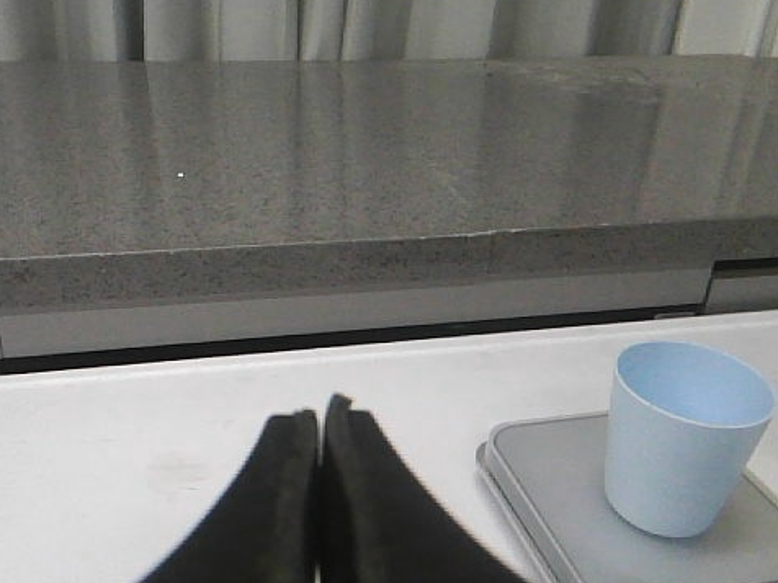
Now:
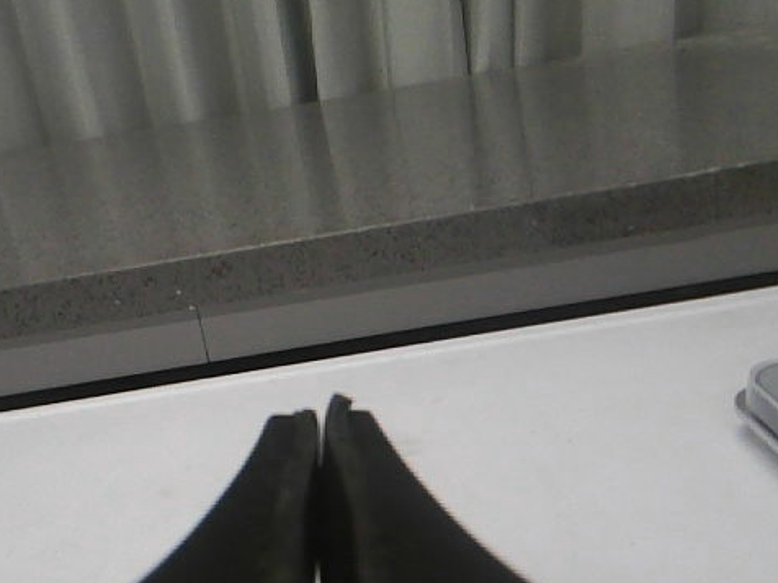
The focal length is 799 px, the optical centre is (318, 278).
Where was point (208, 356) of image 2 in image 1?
[1, 353]
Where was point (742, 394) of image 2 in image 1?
[483, 448]
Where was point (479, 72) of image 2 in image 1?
[308, 60]
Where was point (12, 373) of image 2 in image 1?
out of view
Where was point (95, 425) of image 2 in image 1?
out of view
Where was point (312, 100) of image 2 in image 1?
[138, 59]
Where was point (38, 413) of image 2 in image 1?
out of view
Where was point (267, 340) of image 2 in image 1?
[66, 344]
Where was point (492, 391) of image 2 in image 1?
hidden
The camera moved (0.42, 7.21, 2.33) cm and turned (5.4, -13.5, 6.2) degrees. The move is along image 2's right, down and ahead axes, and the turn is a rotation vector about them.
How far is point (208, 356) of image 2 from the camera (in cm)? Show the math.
Match in image 1: (1, 353)
Lens distortion: small
With the camera's turn undone = (1, 353) rotated by (-5.4, 13.5, -6.2) degrees = (214, 446)
Parallax in y = 446 - 356 = 90 px
Pixels from centre = 446 - 278 = 168 px
Depth = (focal length * move down - pixels from centre * move ahead) / parallax = (799 * 7.21 - 168 * 2.33) / 90 = (5760.79 - 391.44) / 90 = 5369.35 / 90 = 59.7 cm
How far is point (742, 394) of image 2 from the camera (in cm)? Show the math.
Match in image 1: (483, 448)
Lens distortion: small
With the camera's turn undone = (483, 448) rotated by (-5.4, 13.5, -6.2) degrees = (725, 515)
Parallax in y = 515 - 394 = 121 px
Pixels from centre = 515 - 278 = 237 px
Depth = (focal length * move down - pixels from centre * move ahead) / parallax = (799 * 7.21 - 237 * 2.33) / 121 = (5760.79 - 552.21) / 121 = 5208.58 / 121 = 43.0 cm
